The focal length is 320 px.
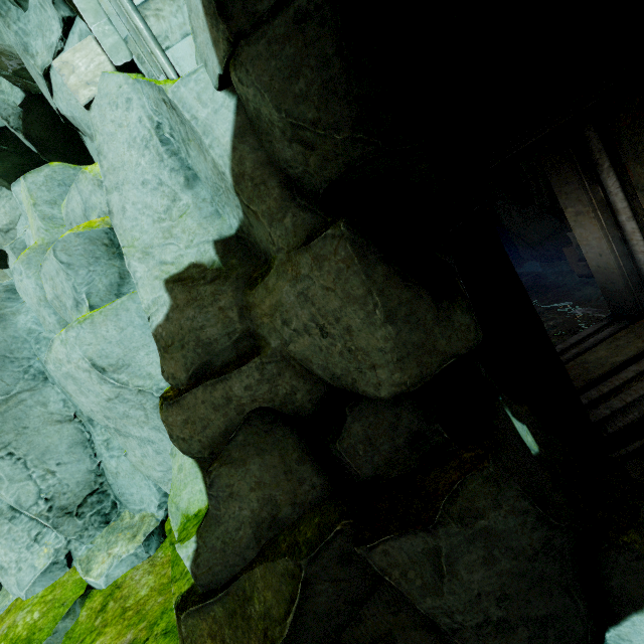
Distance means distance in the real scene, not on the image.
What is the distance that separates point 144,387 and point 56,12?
4.37 meters

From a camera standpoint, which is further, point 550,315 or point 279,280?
point 550,315

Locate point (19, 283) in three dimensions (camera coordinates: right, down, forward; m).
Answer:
(-5.31, -0.68, 5.66)

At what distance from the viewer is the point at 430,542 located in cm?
248

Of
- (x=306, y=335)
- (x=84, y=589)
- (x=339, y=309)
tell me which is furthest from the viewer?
(x=84, y=589)

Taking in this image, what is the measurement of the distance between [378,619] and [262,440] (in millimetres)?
1849

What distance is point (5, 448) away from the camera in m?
5.13

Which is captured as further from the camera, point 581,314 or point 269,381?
point 581,314

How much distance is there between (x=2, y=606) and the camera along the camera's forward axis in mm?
5473

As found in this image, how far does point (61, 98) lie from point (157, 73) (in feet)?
7.13

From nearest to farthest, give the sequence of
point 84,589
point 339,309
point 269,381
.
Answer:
point 339,309 → point 269,381 → point 84,589

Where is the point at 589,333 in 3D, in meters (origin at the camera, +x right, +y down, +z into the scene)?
(4.67, 0.20, 5.62)

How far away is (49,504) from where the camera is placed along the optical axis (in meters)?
5.21

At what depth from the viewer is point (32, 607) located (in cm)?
482

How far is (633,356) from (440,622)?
450 centimetres

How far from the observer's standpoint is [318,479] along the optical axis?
2.99m

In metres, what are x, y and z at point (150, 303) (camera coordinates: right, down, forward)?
(-1.73, -0.19, 3.24)

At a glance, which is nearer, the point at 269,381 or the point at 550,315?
the point at 269,381

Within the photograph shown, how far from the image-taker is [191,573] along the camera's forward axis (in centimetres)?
313

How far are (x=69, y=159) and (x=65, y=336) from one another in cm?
457

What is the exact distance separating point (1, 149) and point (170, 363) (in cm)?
714

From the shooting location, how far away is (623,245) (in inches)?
193

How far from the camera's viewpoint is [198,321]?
3.15 meters
